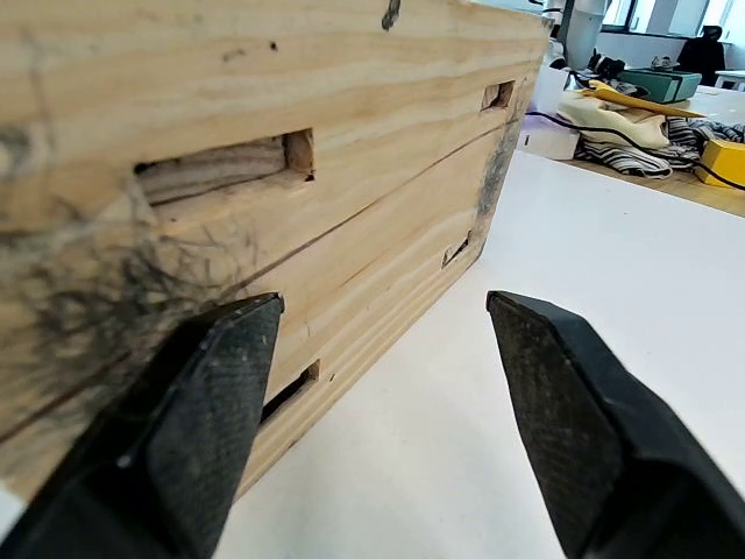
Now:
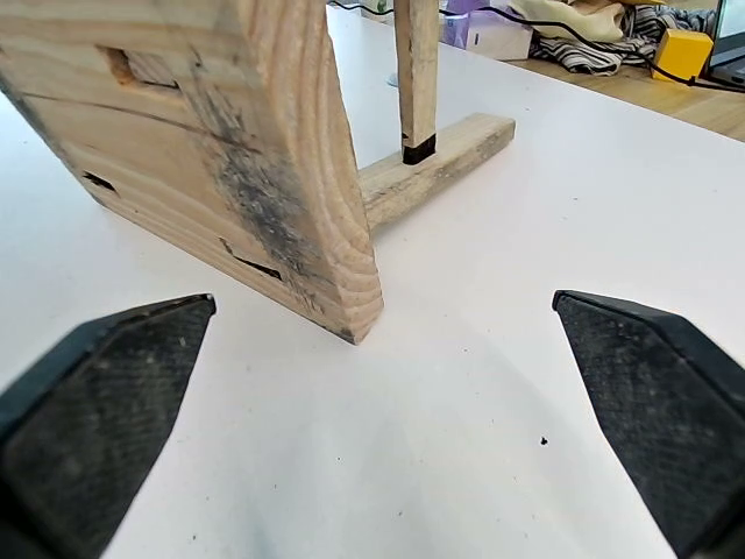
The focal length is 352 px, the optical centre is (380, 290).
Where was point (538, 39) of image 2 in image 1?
[582, 142]
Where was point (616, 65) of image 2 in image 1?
[669, 170]
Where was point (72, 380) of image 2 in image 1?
on the gripper
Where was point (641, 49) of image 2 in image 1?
[684, 155]
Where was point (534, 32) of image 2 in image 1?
[581, 136]
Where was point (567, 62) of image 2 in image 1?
[618, 164]
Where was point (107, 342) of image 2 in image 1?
on the gripper
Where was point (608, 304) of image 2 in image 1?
on the gripper
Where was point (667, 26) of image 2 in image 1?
[706, 136]
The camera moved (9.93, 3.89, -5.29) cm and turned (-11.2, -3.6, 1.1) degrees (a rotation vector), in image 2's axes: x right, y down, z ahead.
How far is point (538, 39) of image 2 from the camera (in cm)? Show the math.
Match in image 1: (582, 142)
Lens distortion: small
Without the rotation = (582, 142) rotated by (11.2, 3.6, -1.1) degrees = (635, 39)
Disparity in x = 635 - 538 = 97 px
Pixels from centre = 635 - 380 = 255 px
Depth = (focal length * move right - pixels from centre * move ahead) / disparity = (352 * 9.93 - 255 * (-5.29)) / 97 = (3495.36 - (-1348.95)) / 97 = 4844.31 / 97 = 49.9 cm
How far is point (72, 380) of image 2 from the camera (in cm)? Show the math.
Match in image 1: it moves with the camera, so can't triangulate
Depth: about 5.5 cm
